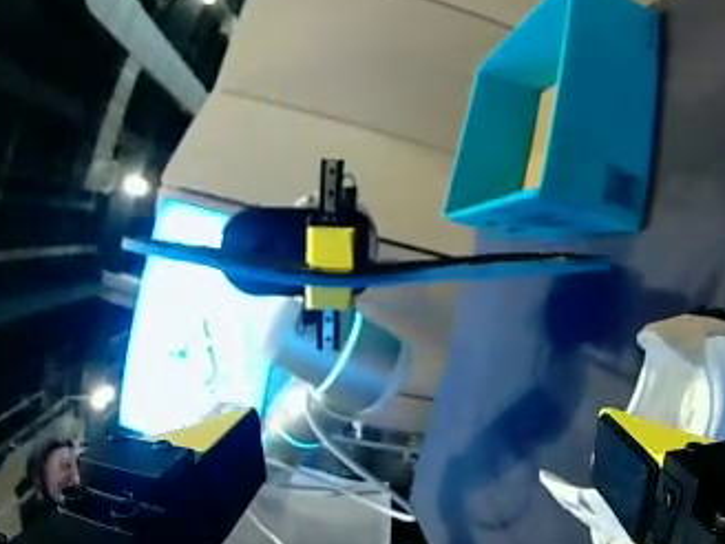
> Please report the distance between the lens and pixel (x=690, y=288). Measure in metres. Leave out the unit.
0.36
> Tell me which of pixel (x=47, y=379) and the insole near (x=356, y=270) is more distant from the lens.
pixel (x=47, y=379)
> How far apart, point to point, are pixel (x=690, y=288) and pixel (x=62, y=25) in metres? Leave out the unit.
5.14
